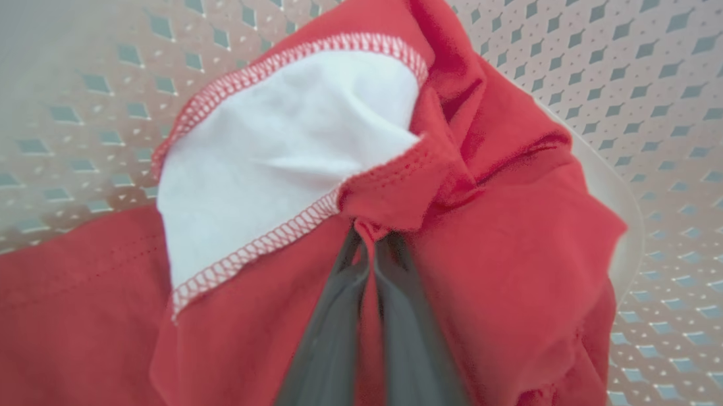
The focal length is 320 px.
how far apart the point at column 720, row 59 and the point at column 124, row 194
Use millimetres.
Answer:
around 235 millimeters
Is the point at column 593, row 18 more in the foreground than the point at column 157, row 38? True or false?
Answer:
false
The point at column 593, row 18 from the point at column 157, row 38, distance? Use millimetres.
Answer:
around 173 millimeters
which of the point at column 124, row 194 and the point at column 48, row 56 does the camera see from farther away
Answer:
the point at column 124, row 194
